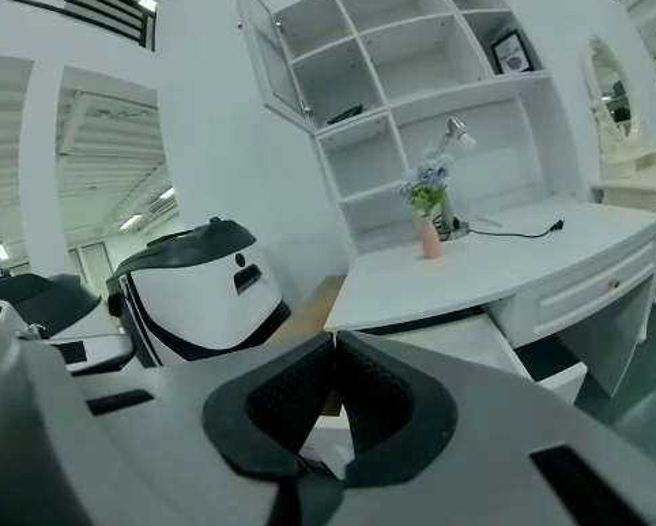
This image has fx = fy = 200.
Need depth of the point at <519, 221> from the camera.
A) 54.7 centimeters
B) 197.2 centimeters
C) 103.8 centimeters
A)
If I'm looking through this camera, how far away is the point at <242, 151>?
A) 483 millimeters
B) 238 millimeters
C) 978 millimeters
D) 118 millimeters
C)
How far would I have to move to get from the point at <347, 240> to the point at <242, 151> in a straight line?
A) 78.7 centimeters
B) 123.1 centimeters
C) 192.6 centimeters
A)
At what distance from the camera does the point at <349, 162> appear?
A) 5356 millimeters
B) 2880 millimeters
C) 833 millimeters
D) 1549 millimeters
C)
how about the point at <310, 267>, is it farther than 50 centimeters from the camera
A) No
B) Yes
B)
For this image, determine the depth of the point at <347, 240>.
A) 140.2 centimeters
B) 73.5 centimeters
B)
